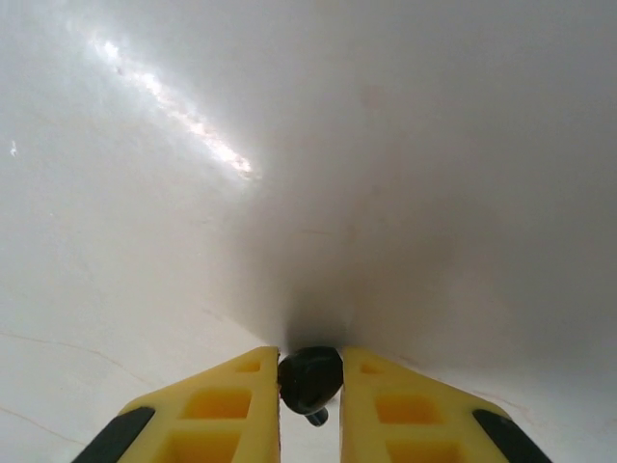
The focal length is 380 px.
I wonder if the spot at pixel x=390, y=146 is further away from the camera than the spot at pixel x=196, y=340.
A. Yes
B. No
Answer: B. No
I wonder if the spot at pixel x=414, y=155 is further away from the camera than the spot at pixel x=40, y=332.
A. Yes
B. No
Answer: B. No
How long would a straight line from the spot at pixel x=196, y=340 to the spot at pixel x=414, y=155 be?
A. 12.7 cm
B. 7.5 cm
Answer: B. 7.5 cm
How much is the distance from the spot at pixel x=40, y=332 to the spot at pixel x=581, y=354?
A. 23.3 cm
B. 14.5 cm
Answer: B. 14.5 cm
